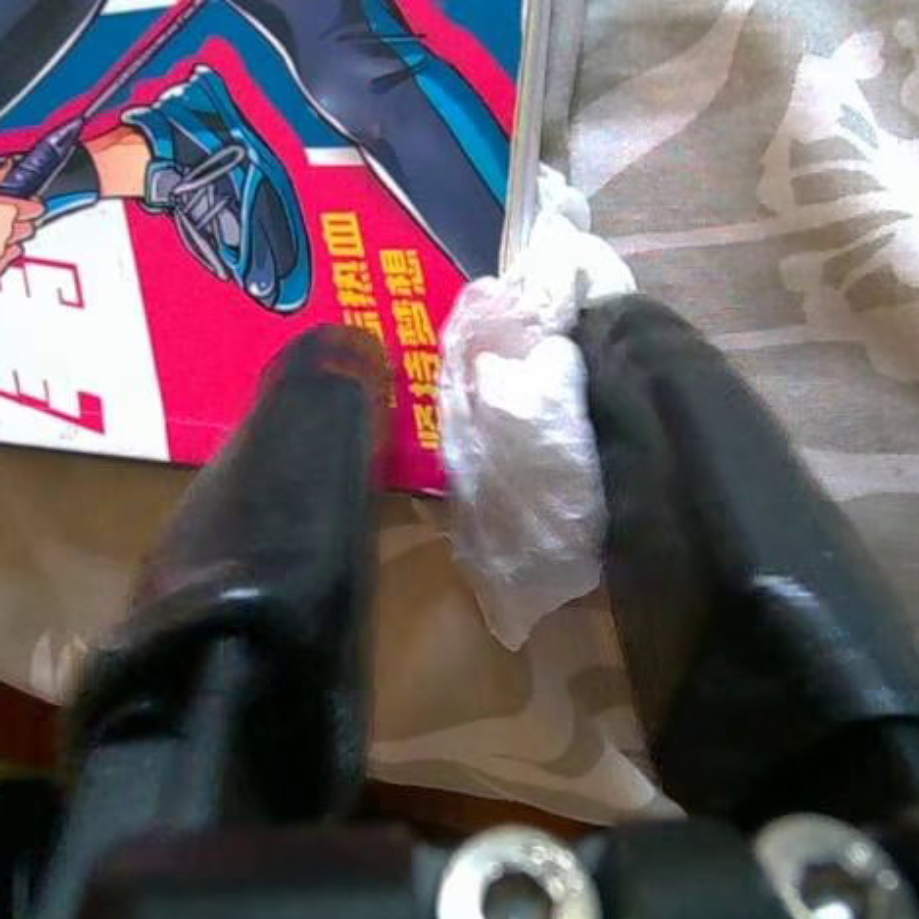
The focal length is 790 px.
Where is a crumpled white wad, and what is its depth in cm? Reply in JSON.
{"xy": [514, 459], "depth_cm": 9.7}
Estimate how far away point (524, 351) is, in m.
0.10
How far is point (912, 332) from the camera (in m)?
0.10
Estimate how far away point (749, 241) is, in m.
0.10
